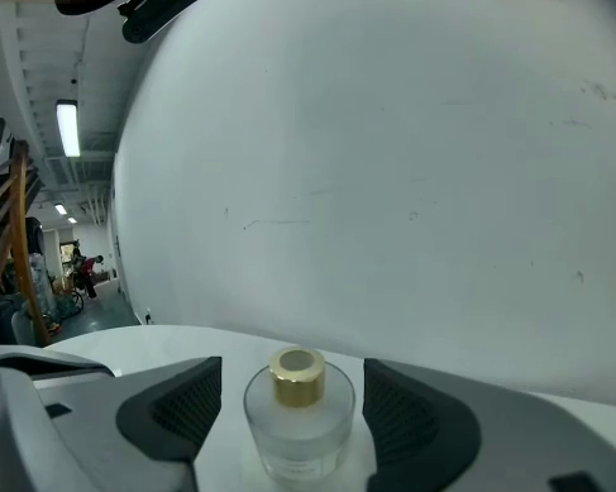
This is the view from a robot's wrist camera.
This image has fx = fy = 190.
Input: Am I right that the point at x=268, y=411 is closer to the camera than the point at x=190, y=202, or not?
[A] No
[B] Yes
Output: [B]
Input: Which is at less depth: the point at x=257, y=401 or the point at x=181, y=238?
[A] the point at x=257, y=401
[B] the point at x=181, y=238
Output: [A]
Input: Quick one: depth of the point at x=428, y=235?
[A] 0.377m
[B] 0.262m
[C] 0.182m
Output: [C]
Input: Which has more distance from the camera: the point at x=134, y=263 or the point at x=323, y=202?
[A] the point at x=323, y=202
[B] the point at x=134, y=263
Output: [B]
Input: Please give distance of the point at x=190, y=202 from the point at x=134, y=263.
[A] 2.270m
[B] 3.835m
[C] 1.344m
Output: [C]
Input: If you stretched a string from the point at x=323, y=202 straight to the point at x=257, y=401, how long would it be?
[A] 2.070m
[B] 0.463m
[C] 0.979m
[D] 0.219m
Output: [D]
